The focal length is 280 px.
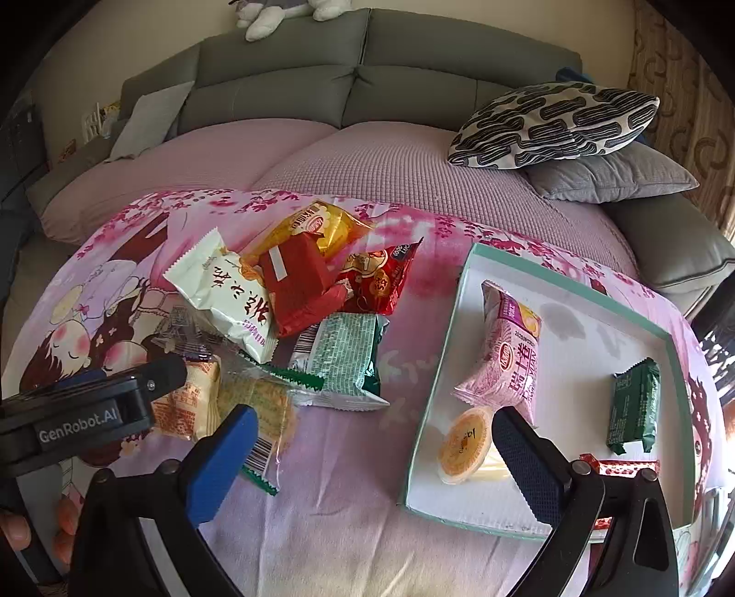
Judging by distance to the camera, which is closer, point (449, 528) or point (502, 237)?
point (449, 528)

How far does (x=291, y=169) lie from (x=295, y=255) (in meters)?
0.338

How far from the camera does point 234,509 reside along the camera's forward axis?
13.0 centimetres

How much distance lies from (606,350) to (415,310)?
0.206 meters

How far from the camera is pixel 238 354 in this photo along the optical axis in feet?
0.563

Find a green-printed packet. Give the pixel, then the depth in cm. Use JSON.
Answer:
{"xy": [340, 358], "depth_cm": 17.1}

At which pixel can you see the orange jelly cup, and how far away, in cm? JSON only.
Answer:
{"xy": [461, 445], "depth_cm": 14.2}

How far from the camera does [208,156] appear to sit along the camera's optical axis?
0.509m

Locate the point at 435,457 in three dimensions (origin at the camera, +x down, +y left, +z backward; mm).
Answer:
(82, -39, -159)

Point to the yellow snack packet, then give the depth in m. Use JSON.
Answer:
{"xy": [188, 404], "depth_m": 0.130}

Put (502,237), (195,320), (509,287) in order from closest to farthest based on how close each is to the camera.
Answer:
(195,320) → (509,287) → (502,237)

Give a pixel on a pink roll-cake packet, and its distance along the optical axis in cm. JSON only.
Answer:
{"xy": [507, 353], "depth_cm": 16.2}

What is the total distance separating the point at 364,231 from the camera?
270mm

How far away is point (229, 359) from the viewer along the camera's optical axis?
0.547 ft

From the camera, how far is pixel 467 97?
60.8cm

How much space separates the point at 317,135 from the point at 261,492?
83.8 centimetres

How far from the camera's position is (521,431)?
0.083 meters

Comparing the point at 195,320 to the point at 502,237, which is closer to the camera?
the point at 195,320

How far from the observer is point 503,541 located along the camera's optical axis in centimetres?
12.3

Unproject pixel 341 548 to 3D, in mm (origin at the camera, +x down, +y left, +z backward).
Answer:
(127, 18, -123)

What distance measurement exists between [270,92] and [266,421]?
105.2 cm

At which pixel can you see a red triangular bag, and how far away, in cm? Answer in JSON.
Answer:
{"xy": [383, 280], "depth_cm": 18.6}

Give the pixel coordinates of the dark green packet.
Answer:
(633, 406)
